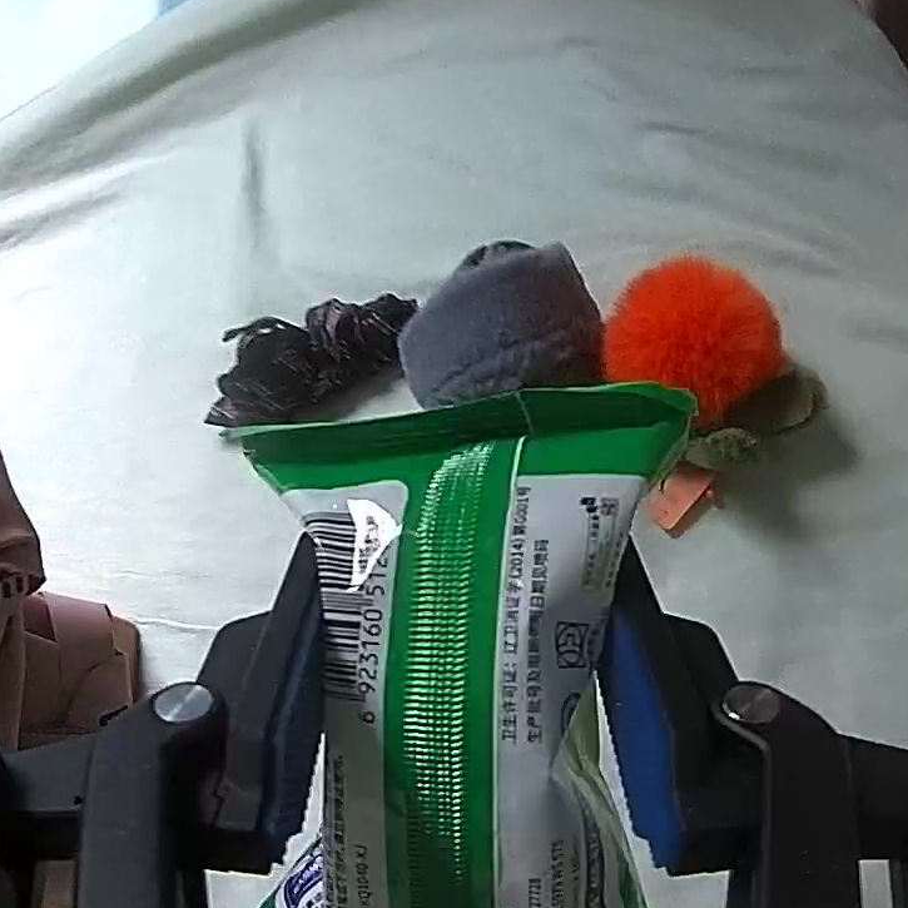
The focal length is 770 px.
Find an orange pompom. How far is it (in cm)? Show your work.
Pixel: (691, 325)
Endpoints: (617, 298), (775, 375)
Span in the image = √((775 - 617)² + (375 - 298)²) = 176 px
True span ≈ 6.7 cm
Depth = focal length × true span / span in the image = 770 × 6.7 / 176 = 29.3 cm
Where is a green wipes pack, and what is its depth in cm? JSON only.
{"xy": [461, 889], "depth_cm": 7.9}
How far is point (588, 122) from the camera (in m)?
0.409
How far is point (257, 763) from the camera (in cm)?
6.7
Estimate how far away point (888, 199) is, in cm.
32.3
